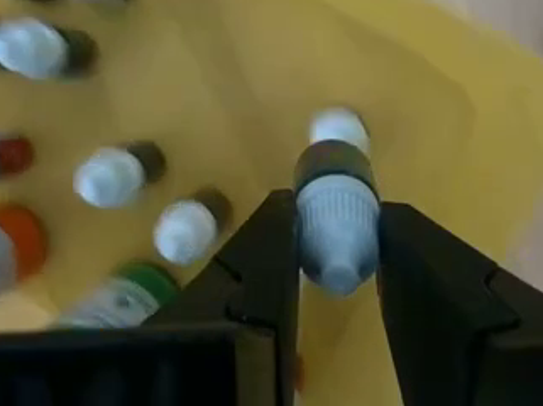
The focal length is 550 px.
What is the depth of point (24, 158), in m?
0.215
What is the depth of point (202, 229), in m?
0.180
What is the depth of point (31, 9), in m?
0.216
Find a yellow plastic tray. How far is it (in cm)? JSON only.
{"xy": [268, 31], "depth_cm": 20.8}
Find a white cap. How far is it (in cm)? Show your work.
Pixel: (110, 176)
Opposite edges: (90, 158), (132, 200)
Apparent size = √((132 - 90)² + (200 - 158)²) = 59 px
Real size ≈ 1.9 cm
Depth = focal length · real size / apparent size = 550 · 1.9 / 59 = 17.7 cm
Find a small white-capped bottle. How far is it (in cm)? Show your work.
Pixel: (43, 51)
Opposite edges: (33, 76), (48, 24)
Apparent size = √((48 - 33)² + (76 - 24)²) = 54 px
Real size ≈ 1.8 cm
Depth = focal length · real size / apparent size = 550 · 1.8 / 54 = 18.3 cm
